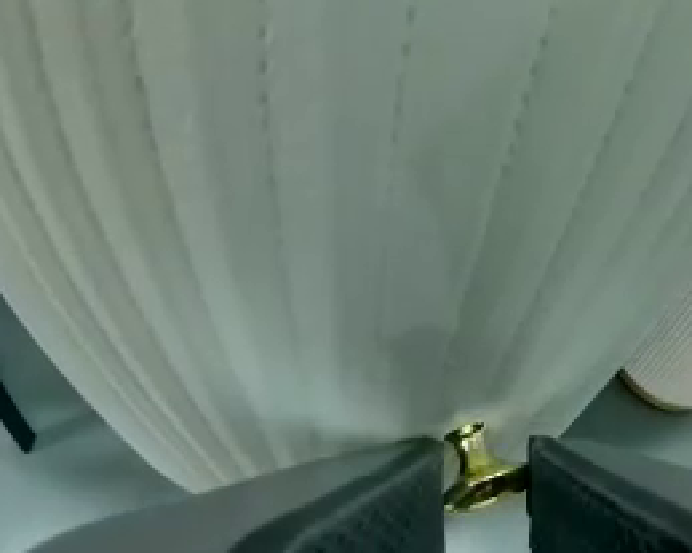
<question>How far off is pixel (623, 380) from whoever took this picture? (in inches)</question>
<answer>~28.5 inches.</answer>
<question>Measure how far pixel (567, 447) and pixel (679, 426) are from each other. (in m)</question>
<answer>~0.908 meters.</answer>
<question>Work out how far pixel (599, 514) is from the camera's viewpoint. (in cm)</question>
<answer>~6.1 centimeters.</answer>
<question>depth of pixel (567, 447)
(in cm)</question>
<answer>~8.1 centimeters.</answer>
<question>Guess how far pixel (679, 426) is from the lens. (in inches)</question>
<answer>~25.5 inches.</answer>
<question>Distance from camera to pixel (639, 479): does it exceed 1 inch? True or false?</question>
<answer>True.</answer>
